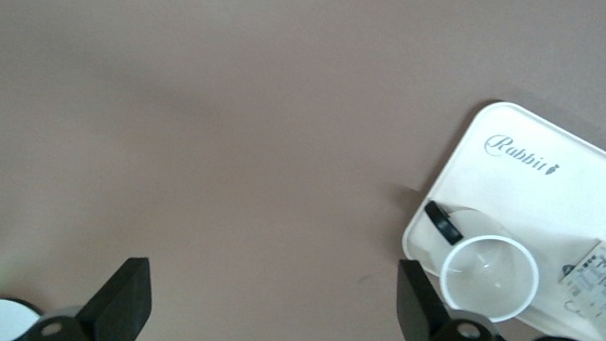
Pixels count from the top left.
Tell me the along-axis distance from the gripper's tips to the black handle. 27.0 cm.
Fingertips to the tray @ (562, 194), what's the distance? 44.7 cm.
Identify whether the black handle is left or right of the gripper in the image. Right.
Along the approach axis, how far is the cup ahead of the jaws? 31.6 cm.
What lateral offset separates the cup from the gripper's fingertips? 23.1 cm right.
